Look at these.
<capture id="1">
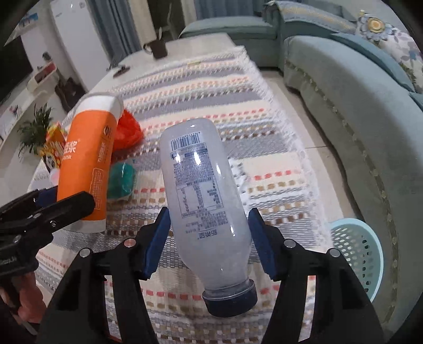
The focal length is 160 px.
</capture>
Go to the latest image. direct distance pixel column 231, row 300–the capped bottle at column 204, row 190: 76 mm.
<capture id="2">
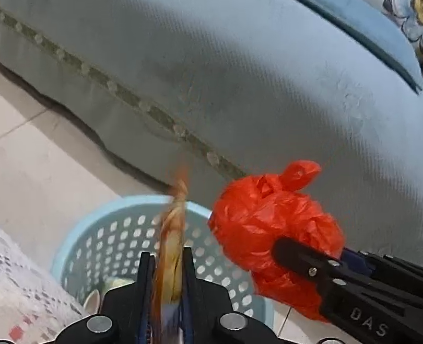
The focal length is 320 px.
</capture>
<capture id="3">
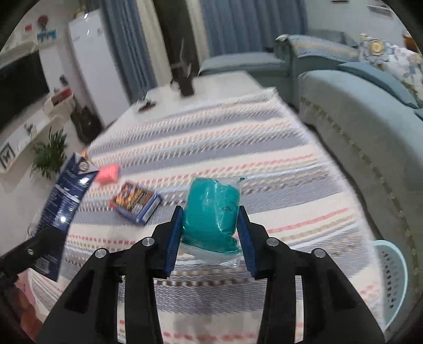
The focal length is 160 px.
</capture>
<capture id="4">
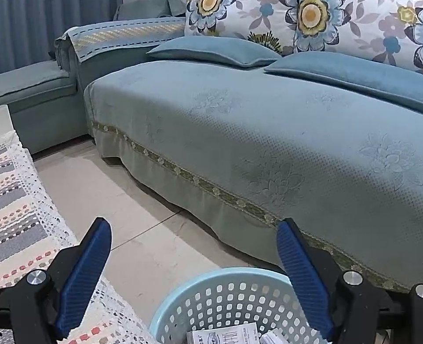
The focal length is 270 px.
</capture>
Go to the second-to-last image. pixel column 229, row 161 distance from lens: 294 mm.
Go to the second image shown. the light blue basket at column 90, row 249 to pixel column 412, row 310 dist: 365 mm.
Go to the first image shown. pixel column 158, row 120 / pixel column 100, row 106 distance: 177 mm.
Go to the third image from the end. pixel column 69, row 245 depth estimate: 327 mm.
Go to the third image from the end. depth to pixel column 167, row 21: 489 mm.
